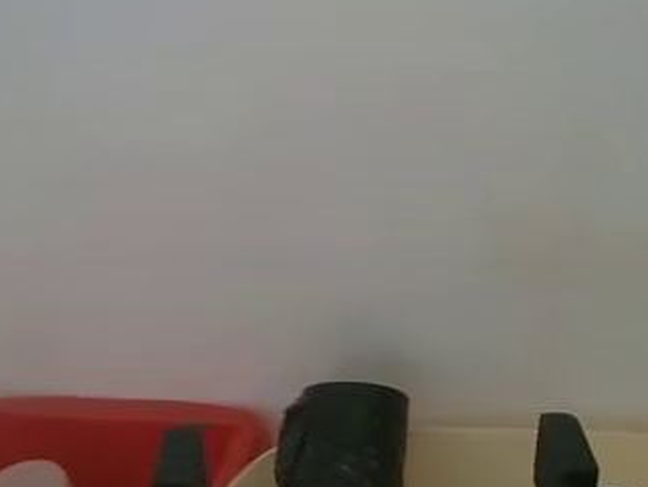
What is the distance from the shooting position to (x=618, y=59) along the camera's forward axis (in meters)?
0.265

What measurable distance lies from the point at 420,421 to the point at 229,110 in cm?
17.5

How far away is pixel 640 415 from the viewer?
33.7 centimetres

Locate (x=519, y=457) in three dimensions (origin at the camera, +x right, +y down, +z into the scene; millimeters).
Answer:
(84, 92, 335)

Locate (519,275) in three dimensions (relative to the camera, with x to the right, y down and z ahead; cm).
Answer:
(7.9, 1.3, 31.7)

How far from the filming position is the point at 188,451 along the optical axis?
0.164 metres

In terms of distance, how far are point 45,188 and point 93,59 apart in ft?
0.259

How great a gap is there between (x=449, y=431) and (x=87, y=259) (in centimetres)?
18.9

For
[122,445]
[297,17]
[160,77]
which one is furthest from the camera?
[122,445]

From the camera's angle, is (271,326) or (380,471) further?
(271,326)

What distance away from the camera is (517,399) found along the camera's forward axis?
353 millimetres

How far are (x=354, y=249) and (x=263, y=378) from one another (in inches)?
4.07

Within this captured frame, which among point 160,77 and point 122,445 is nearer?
point 160,77

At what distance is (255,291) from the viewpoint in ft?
1.192

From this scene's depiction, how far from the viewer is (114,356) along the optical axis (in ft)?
1.379

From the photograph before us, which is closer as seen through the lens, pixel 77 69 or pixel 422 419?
pixel 77 69

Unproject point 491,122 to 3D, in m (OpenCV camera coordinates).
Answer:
(0.061, -0.044, 0.287)

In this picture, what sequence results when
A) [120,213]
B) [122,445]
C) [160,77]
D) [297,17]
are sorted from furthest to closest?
1. [122,445]
2. [120,213]
3. [160,77]
4. [297,17]

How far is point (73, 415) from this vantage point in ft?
1.415

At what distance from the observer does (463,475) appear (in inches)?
13.77

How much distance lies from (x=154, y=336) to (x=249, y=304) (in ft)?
0.208

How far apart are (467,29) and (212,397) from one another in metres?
0.237

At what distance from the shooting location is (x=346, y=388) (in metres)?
0.343
